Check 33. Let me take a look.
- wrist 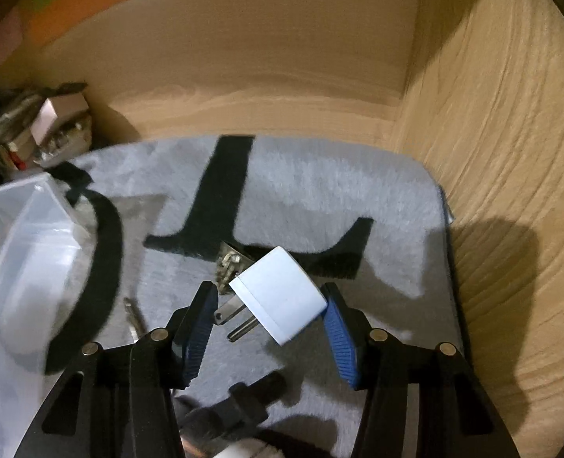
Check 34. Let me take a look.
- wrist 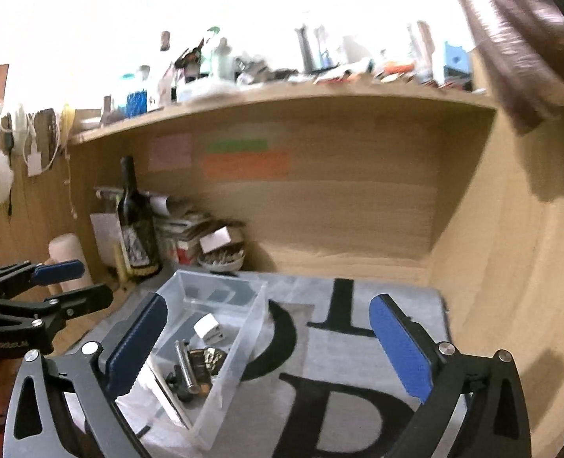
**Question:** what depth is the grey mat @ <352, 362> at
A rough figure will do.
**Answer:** Maybe 29 cm.

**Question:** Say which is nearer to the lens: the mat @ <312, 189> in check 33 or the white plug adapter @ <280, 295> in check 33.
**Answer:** The white plug adapter, I think.

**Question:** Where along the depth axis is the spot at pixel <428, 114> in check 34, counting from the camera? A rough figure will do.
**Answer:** Approximately 31 cm.

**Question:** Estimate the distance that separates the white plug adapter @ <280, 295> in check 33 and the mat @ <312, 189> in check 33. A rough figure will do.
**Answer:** Close to 12 cm.

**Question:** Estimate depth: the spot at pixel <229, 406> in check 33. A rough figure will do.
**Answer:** It's 10 cm away.

